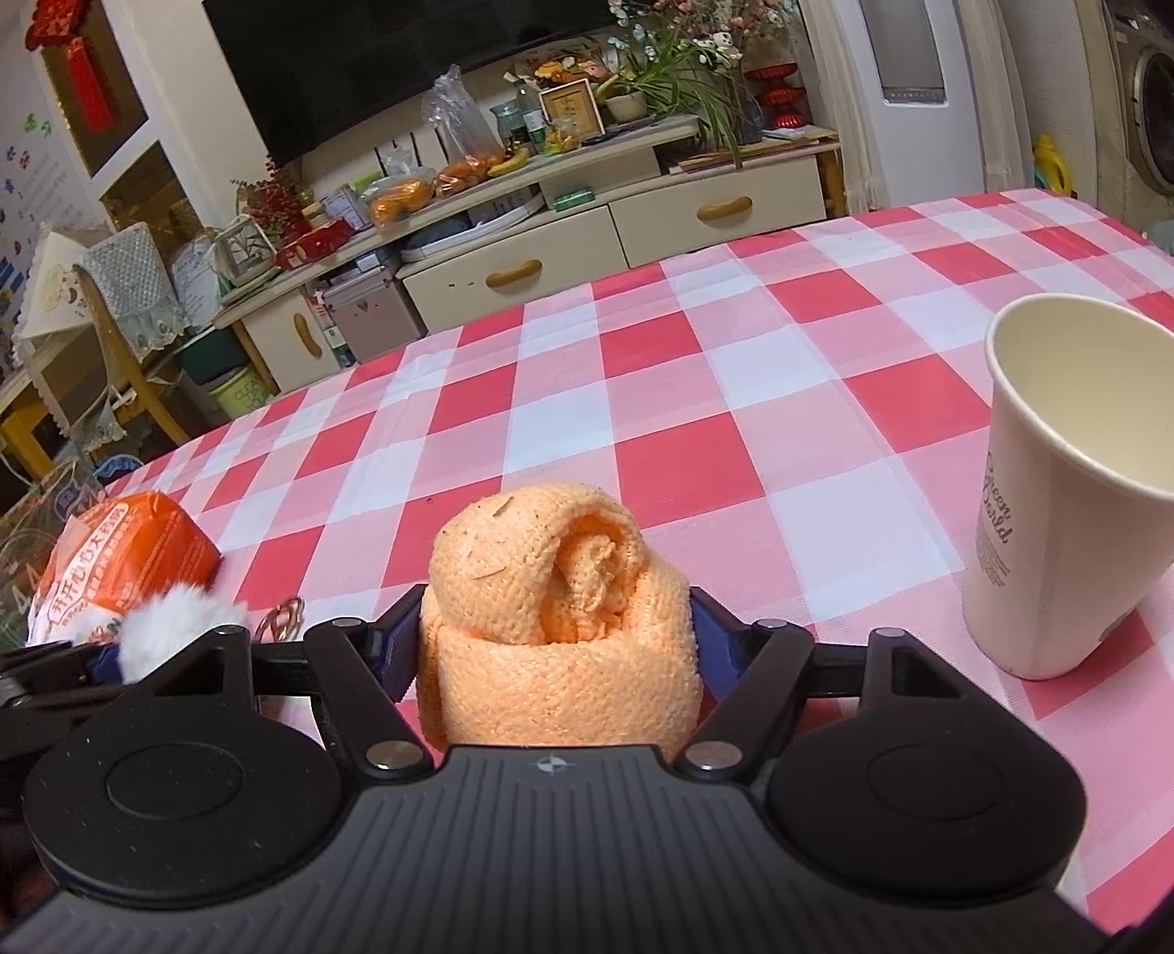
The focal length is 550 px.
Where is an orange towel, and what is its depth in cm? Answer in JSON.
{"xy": [556, 630], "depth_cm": 10.3}
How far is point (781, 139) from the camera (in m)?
1.016
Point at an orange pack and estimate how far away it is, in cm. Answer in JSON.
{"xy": [116, 555], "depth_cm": 20.0}
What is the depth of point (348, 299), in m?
1.208
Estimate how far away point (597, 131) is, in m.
1.057
